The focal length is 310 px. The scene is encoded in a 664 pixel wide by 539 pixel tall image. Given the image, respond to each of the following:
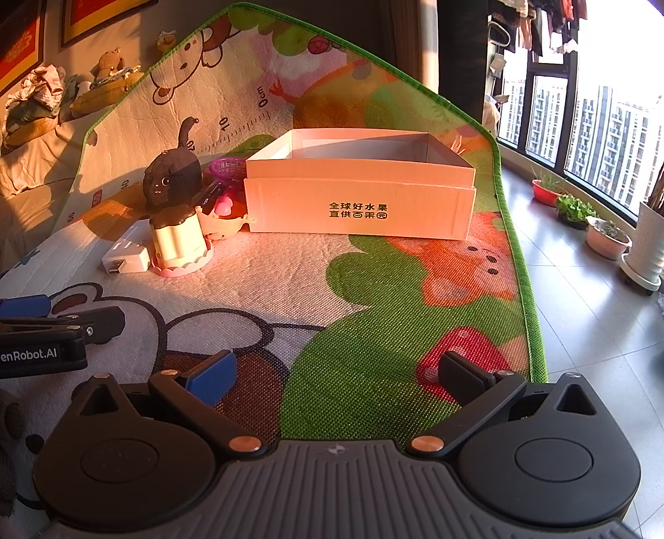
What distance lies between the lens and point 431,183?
240 mm

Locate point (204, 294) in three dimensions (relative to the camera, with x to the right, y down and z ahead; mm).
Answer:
(-92, 11, 204)

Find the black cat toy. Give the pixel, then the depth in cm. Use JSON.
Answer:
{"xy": [170, 178], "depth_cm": 30.4}

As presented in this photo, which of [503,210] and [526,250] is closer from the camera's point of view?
[503,210]

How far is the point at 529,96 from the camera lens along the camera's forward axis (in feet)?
7.688

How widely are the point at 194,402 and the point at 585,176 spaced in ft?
9.635

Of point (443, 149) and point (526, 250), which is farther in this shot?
point (526, 250)

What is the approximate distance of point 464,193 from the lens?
240 mm

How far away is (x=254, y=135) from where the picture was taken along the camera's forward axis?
552mm

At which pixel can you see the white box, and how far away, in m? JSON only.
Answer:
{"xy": [359, 207], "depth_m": 0.256}

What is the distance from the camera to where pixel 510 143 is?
289.8 centimetres

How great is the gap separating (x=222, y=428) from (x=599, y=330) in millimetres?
1372

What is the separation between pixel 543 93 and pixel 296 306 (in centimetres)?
340.6

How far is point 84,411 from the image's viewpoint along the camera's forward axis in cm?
5.6

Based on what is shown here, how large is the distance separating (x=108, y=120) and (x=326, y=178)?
0.798 metres

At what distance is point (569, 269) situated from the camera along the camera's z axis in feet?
4.072

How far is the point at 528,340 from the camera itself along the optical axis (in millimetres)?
165

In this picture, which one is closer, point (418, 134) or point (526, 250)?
point (418, 134)

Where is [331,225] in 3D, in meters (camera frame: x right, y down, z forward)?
(-0.004, -0.047, 0.267)
